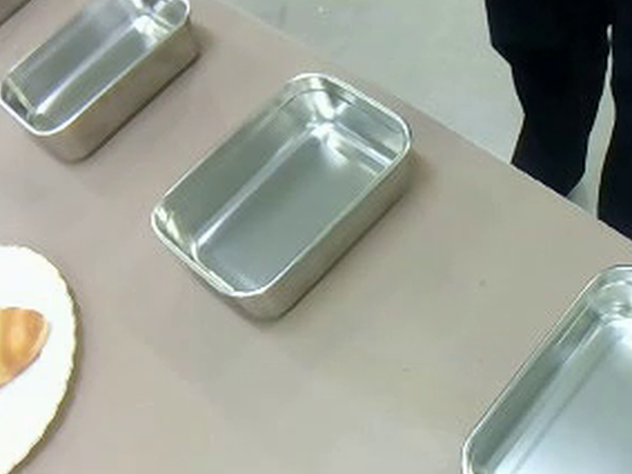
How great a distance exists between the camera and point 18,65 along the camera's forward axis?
0.751m

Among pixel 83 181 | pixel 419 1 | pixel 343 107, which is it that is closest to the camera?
pixel 343 107

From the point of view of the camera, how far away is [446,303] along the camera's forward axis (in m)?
0.568

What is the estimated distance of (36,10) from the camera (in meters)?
0.882

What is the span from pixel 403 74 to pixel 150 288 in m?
1.403

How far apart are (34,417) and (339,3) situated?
173.3 centimetres

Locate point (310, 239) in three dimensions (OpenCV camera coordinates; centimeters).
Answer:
(-0.5, 0.1, 62.3)

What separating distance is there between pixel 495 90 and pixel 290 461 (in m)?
1.471

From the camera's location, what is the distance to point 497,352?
539 millimetres

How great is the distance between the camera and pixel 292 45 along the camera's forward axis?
0.740 metres

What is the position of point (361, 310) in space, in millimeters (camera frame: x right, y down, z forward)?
(33, 53, 581)

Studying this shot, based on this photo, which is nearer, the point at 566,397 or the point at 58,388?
the point at 566,397

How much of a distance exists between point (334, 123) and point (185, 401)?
0.247 m

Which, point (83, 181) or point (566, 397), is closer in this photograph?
point (566, 397)

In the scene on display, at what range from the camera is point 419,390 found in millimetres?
538

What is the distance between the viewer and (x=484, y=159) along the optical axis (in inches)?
24.62

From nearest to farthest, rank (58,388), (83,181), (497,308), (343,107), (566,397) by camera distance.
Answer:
(566,397) < (497,308) < (58,388) < (343,107) < (83,181)

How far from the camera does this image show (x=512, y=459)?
1.623 feet

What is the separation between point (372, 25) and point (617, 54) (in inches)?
43.16

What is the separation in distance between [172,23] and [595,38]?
67.5 cm

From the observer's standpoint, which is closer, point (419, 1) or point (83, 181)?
point (83, 181)

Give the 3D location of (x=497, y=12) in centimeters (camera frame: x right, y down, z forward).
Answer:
(25.9, -34.0, 115.0)

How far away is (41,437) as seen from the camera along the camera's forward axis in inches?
23.20
